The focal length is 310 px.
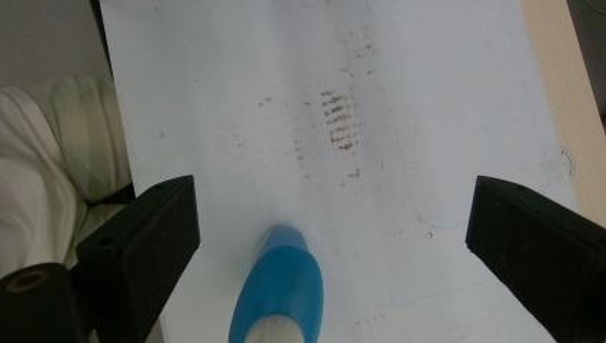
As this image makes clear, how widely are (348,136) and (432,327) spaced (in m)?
0.240

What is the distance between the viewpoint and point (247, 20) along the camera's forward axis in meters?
0.367

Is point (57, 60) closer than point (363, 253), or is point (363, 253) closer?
point (363, 253)

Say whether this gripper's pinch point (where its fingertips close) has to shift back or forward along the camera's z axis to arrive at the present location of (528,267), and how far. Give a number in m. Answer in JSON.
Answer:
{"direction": "back", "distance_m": 0.037}

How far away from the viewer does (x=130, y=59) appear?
35.3 cm

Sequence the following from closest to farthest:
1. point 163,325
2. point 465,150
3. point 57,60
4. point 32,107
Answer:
point 163,325 → point 465,150 → point 32,107 → point 57,60

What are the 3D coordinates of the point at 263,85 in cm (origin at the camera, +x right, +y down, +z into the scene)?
(-4.5, -10.0, 36.2)

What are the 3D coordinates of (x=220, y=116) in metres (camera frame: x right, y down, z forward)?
(-0.093, -0.062, 0.356)

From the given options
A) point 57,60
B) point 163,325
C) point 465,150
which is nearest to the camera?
point 163,325

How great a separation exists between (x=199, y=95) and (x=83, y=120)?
0.219m

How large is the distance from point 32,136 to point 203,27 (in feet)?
0.932

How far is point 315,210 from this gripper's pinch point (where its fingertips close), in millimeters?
245

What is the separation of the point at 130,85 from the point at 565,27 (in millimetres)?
544

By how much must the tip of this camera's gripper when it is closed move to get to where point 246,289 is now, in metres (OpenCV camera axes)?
(-0.043, 0.066, 0.078)

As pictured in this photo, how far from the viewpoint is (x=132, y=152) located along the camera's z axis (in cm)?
34.6

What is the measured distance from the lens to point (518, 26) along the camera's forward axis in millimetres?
394

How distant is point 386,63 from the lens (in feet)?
1.233

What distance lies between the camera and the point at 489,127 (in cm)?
37.9

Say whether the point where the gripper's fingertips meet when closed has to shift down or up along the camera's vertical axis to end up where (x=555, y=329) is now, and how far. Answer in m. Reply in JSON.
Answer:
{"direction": "down", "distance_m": 0.029}

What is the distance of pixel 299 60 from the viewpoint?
0.368m

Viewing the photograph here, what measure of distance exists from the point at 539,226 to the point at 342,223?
0.947 feet

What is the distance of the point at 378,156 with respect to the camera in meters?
0.366

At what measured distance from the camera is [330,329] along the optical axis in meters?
0.345

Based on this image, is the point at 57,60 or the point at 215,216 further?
the point at 57,60

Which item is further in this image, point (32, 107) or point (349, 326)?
point (32, 107)

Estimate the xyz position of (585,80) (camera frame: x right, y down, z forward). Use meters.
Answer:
(0.362, -0.115, 0.395)

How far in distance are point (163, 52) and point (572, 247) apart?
0.395m
